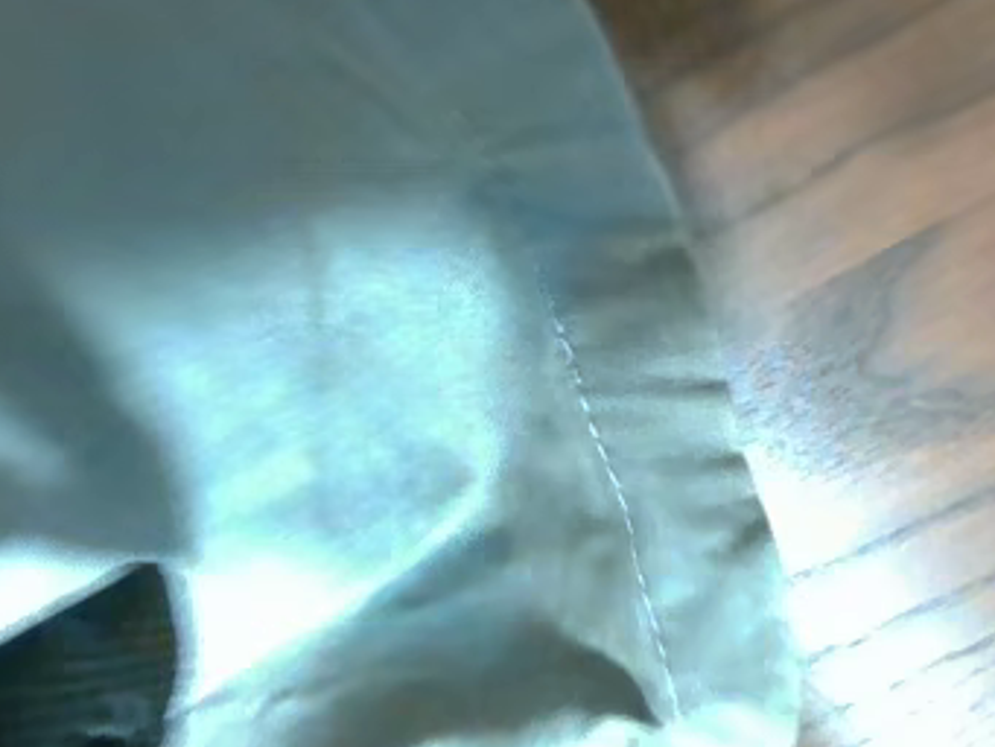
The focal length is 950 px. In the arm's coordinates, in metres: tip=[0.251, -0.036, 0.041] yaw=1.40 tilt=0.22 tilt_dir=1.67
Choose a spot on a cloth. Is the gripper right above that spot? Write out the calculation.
Cloth: at (194, 278)
Where the gripper would land: (550, 440)
Error right in the picture ≈ -0.045 m
Error up in the picture ≈ 0.026 m
Picture right, in the arm's axes = (cos(yaw), sin(yaw)) = (cos(1.40), sin(1.40)) = (0.170, 0.985)
Picture up, in the arm's axes = (-sin(yaw), cos(yaw)) = (-0.985, 0.170)
Move = error right · picture right + error up · picture up = -0.045 · (0.170, 0.985) + 0.026 · (-0.985, 0.170) = (-0.033, -0.040) m
Target = tip + move = (0.251, -0.036) + (-0.033, -0.040) = (0.218, -0.076) m
Distance to move = √((-0.033)² + (-0.040)²) = 0.052 m
Lined up (within 0.02 m)? 0.052 ≥ 0.02, so no
